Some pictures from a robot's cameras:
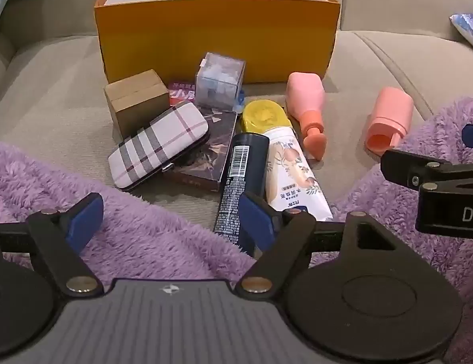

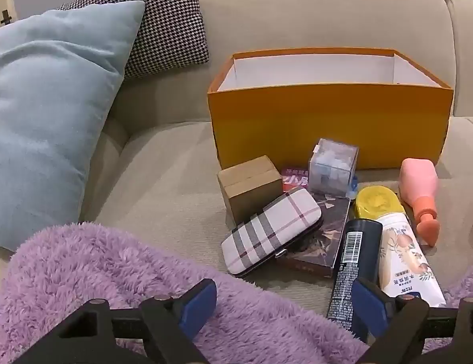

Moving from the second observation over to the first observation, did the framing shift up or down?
down
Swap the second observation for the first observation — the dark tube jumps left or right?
left
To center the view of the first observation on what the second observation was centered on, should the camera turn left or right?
left
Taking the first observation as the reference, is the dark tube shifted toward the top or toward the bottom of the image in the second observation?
toward the bottom
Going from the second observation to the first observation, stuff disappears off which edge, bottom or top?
top
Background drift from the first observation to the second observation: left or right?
right
